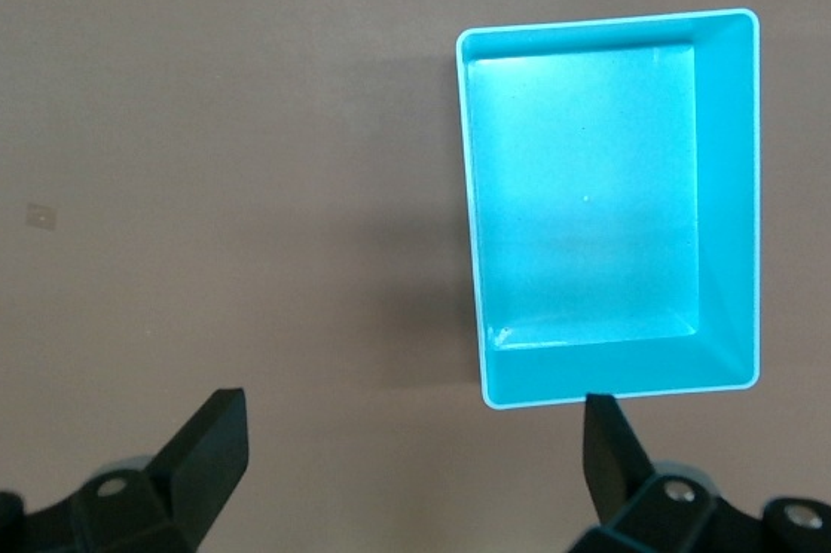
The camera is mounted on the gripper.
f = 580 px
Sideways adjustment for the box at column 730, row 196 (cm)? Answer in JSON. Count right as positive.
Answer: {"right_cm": 25.5}
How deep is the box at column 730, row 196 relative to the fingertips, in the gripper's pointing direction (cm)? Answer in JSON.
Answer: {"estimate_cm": 34.5}
